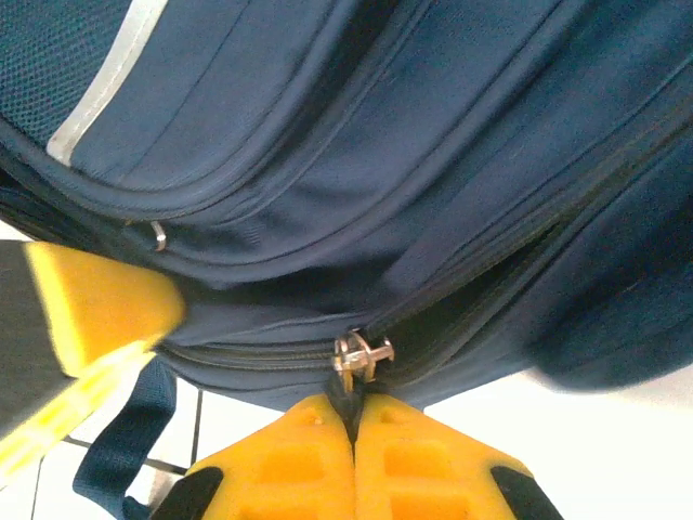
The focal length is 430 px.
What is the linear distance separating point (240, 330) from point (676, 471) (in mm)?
136

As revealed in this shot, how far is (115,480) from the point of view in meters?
0.17

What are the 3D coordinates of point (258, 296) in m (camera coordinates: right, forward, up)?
(-0.024, 0.119, -0.009)

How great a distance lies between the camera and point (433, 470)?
2.78 inches

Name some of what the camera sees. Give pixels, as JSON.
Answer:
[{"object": "student bag", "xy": [380, 130]}]

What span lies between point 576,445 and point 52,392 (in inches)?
5.85

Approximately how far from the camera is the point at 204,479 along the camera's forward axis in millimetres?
60

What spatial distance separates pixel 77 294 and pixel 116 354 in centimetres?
1.7

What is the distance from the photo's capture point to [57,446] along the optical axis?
22.1cm

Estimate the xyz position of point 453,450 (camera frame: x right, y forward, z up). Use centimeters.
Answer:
(1.7, 6.8, -3.0)

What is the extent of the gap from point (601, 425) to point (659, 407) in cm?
1.7

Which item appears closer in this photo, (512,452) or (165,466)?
(512,452)

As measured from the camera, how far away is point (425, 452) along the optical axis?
0.07 meters

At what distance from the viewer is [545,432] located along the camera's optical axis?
0.463 feet

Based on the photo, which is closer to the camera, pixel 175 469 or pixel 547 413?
pixel 547 413

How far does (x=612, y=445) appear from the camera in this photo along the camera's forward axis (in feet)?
0.44

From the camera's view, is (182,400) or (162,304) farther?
(182,400)

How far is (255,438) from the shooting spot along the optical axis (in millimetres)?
72
